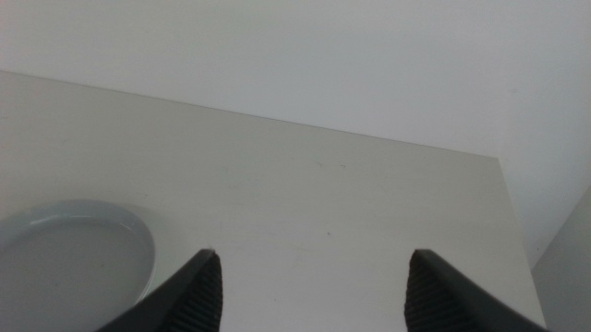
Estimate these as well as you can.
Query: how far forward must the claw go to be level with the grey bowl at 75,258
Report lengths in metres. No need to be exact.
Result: 0.27
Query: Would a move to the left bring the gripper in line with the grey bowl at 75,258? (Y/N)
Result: Y
